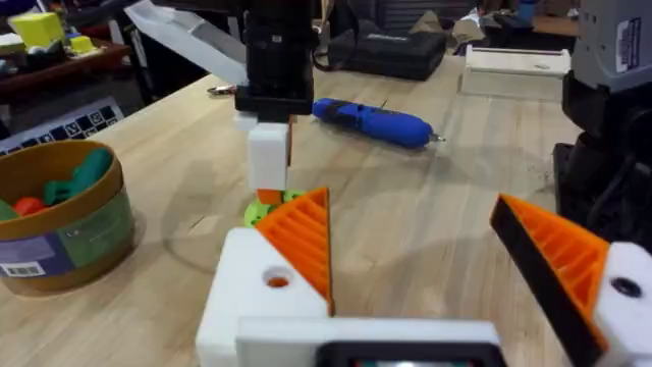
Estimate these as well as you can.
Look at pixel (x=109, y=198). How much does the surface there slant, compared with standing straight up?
Around 6°
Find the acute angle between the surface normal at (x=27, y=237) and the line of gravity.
Around 84°
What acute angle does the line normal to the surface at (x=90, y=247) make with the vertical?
Around 84°
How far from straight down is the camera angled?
Around 54°
